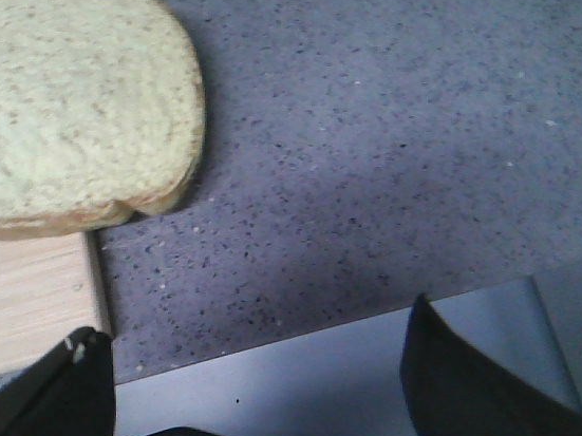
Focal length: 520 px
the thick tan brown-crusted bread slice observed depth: 8.8 inches
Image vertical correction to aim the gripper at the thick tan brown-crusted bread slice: up
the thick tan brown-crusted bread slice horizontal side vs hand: left
